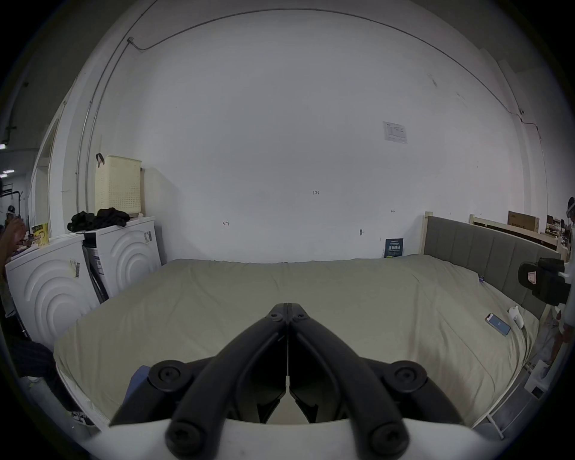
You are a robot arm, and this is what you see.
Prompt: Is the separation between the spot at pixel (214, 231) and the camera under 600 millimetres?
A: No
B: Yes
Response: A: No

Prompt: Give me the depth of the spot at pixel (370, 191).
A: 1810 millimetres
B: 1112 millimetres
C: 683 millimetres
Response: B: 1112 millimetres

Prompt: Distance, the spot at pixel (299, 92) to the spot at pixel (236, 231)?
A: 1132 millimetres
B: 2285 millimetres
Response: A: 1132 millimetres

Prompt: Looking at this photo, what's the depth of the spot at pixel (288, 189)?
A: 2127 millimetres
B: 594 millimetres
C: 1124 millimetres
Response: C: 1124 millimetres

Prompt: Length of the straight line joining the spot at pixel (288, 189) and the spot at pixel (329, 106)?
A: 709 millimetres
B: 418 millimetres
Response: A: 709 millimetres

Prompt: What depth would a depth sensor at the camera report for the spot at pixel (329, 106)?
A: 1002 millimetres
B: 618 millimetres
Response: A: 1002 millimetres

